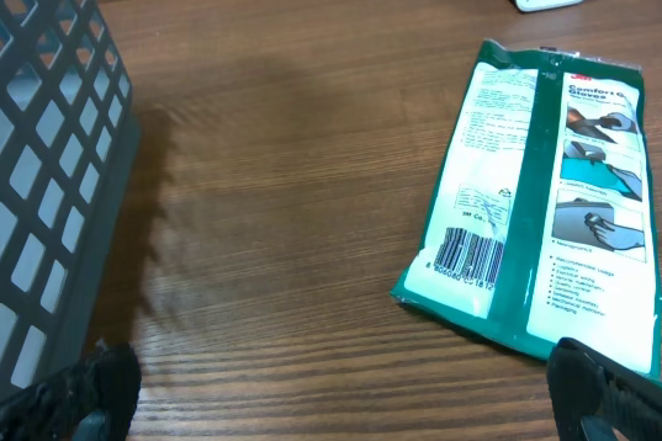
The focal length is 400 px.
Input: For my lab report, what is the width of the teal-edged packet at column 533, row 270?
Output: About 13.2 centimeters, judging by the image.
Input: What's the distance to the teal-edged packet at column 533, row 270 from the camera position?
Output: That's 22.8 centimeters.
